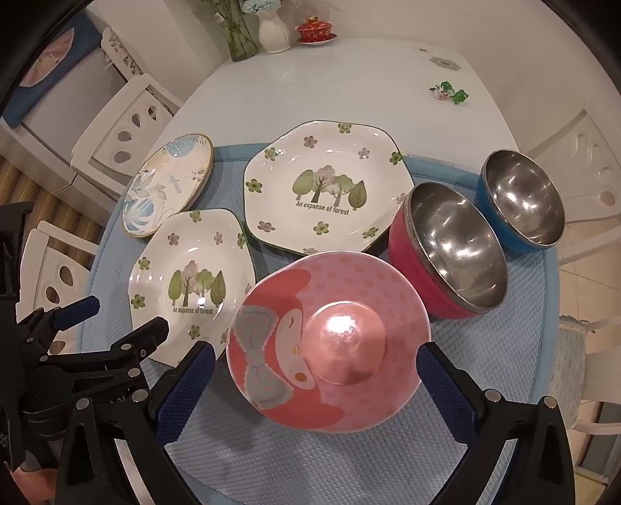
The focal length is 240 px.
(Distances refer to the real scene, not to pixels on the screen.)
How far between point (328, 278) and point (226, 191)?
189 mm

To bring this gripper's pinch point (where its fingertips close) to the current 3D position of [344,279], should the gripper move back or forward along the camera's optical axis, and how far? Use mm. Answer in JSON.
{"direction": "forward", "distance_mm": 62}

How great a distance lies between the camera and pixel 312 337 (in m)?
0.209

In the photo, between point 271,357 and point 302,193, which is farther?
point 302,193

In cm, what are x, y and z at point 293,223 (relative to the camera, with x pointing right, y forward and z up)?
(-1.6, 25.1, 4.6)

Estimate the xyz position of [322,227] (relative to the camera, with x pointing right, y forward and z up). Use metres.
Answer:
(0.015, 0.244, 0.041)

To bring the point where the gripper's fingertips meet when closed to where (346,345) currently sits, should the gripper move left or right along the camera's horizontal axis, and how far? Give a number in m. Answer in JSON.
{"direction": "right", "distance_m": 0.033}

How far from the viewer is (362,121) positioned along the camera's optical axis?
29.5cm

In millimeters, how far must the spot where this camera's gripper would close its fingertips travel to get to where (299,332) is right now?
81

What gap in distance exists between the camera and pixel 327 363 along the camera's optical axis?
20.1cm

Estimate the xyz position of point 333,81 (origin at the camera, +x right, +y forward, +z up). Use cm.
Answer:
(4.8, 34.8, 35.3)

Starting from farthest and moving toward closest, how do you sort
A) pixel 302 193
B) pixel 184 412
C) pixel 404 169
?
pixel 302 193 → pixel 404 169 → pixel 184 412

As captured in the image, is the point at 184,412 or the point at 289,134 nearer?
the point at 184,412

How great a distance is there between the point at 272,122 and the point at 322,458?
442 mm

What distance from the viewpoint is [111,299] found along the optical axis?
0.281m

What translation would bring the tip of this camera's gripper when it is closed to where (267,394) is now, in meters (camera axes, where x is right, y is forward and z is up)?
(-0.030, 0.023, -0.055)

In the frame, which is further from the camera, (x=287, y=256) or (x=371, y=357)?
(x=287, y=256)

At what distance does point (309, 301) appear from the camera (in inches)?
8.08

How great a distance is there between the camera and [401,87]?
0.318m

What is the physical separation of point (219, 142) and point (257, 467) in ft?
1.470

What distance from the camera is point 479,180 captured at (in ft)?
0.599

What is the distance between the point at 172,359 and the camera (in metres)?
0.221

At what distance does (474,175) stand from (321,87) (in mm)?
303

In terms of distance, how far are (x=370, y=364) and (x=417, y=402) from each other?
5.9 cm

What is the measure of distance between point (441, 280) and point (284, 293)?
0.379 feet

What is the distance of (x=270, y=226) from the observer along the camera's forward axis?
241mm

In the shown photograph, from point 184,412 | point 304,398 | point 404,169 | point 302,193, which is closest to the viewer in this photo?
point 184,412
